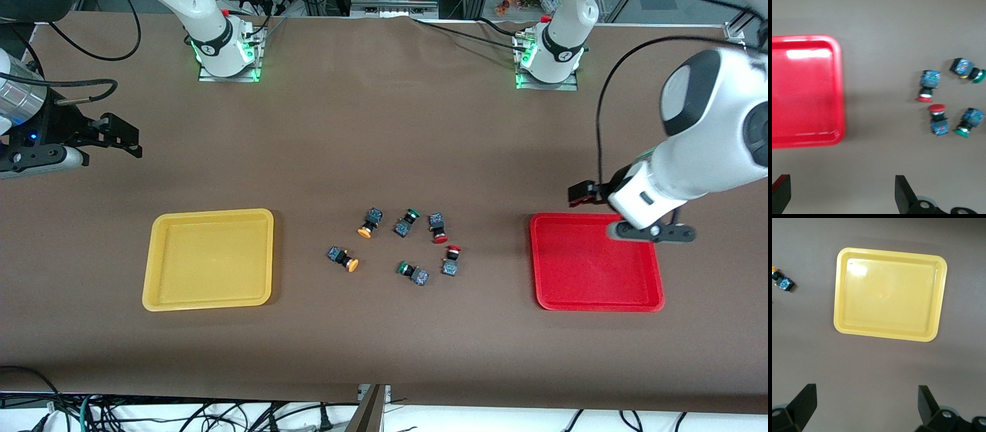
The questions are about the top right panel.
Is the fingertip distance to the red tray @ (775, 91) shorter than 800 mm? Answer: yes
